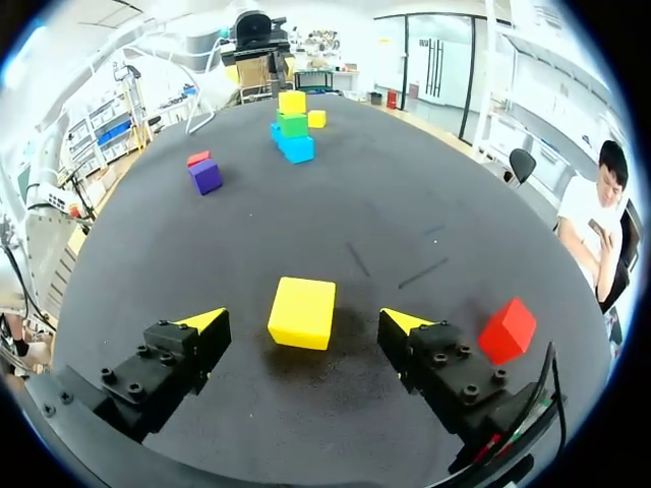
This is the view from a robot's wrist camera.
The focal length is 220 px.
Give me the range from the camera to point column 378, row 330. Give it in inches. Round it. 4
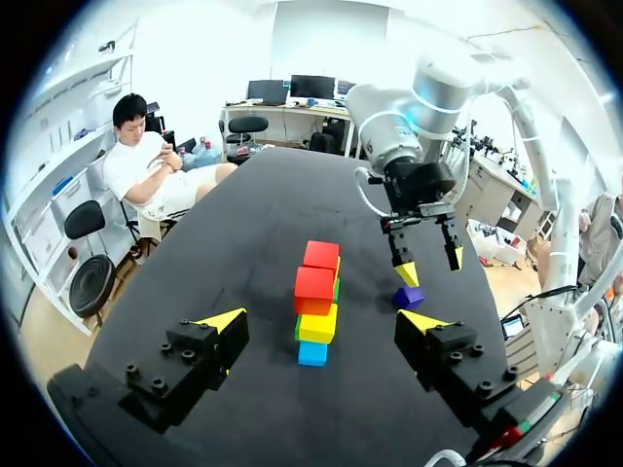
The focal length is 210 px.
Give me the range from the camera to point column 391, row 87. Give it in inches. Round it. 11
